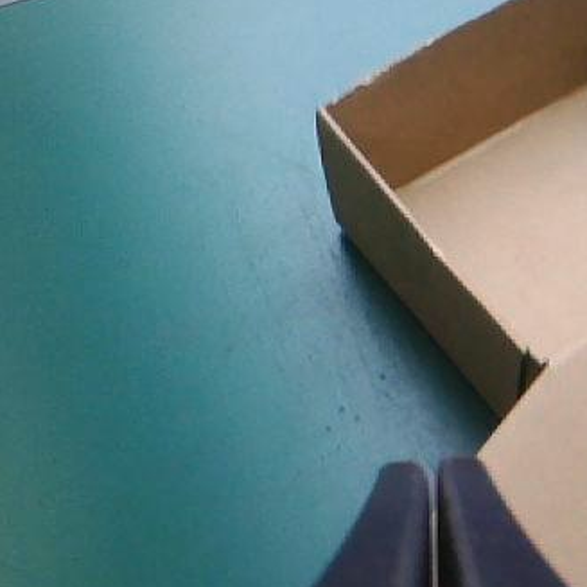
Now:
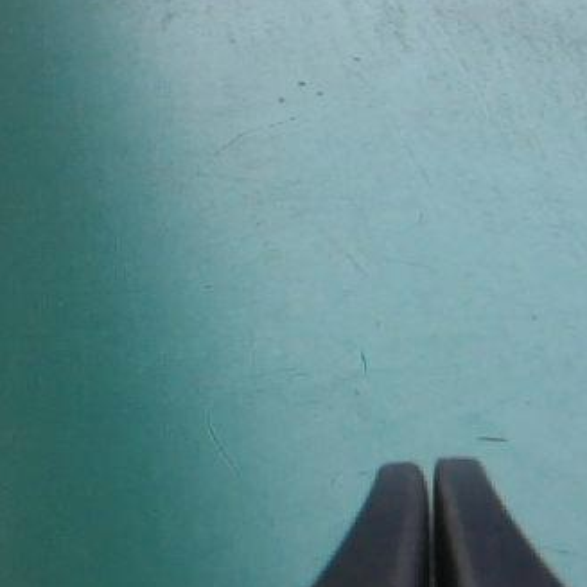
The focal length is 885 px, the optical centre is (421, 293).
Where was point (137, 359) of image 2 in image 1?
out of view
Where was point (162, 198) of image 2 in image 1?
[248, 549]
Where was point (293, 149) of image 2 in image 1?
[342, 484]
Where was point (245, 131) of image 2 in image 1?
[302, 470]
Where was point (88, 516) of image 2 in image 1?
out of view
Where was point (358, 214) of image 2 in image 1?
hidden
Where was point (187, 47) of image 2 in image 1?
[247, 382]
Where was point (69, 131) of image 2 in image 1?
[168, 488]
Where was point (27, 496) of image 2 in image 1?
out of view
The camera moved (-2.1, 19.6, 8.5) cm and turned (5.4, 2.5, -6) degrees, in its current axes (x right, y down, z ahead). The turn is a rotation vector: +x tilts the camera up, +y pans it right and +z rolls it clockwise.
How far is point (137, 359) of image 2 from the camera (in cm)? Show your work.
Match in image 1: out of view, so can't triangulate
Depth ≈ 29.8 cm
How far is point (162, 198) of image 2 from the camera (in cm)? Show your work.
Match in image 1: (248, 549)
Lens distortion: small
Corrected for the turn = (248, 549) rotated by (-5.4, -2.5, 6) degrees = (170, 623)
Shift in y = 623 − 198 = 425 px
Pixels from centre = 623 − 293 = 330 px
Depth = (focal length × move down − pixels from centre × move ahead) / shift = (885 × 19.6 − 330 × 8.5) / 425 = (17346 − 2805) / 425 = 14541 / 425 = 34.2 cm
